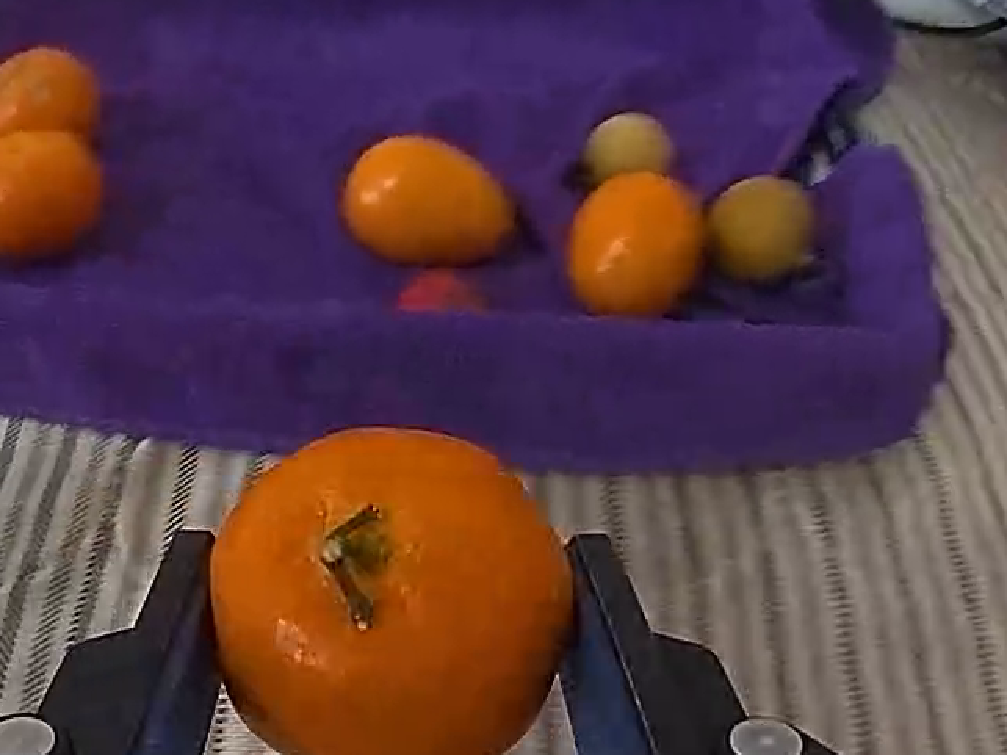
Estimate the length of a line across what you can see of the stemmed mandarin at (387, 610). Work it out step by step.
Actual size ≈ 3.8 cm
Edge pixels: (213, 630), (572, 590)
Size in pixels = √((572 − 213)² + (630 − 590)²) = 361 px
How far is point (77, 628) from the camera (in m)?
0.19
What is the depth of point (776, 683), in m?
0.17
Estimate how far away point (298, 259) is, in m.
0.25
